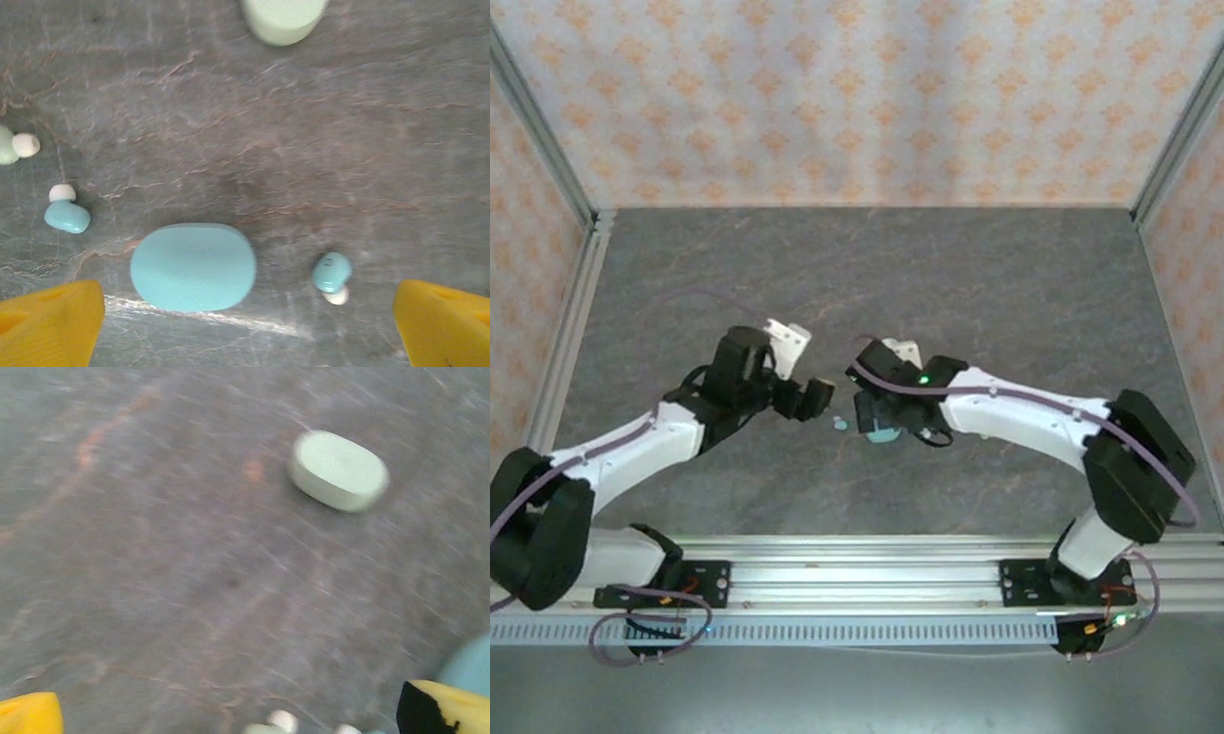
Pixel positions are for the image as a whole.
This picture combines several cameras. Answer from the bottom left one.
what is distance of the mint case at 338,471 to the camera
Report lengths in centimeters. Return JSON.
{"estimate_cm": 23.4}
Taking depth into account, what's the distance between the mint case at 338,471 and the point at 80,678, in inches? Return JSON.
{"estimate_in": 7.3}
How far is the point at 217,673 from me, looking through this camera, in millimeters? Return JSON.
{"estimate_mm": 192}
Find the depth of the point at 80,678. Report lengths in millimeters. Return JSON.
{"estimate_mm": 181}
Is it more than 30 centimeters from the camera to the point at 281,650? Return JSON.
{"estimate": false}
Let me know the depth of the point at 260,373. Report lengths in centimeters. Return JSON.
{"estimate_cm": 30.6}
